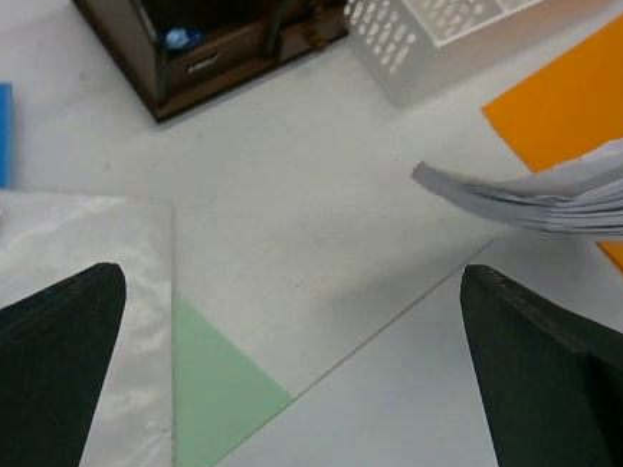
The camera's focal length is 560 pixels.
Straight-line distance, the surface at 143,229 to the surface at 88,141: 8.8 cm.
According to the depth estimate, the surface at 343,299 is 42.7 cm from the camera.
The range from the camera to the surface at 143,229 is 40.1 cm.
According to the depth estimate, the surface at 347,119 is 48.8 cm from the camera.
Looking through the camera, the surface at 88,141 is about 42.7 cm away.
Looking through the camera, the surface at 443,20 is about 51.6 cm away.
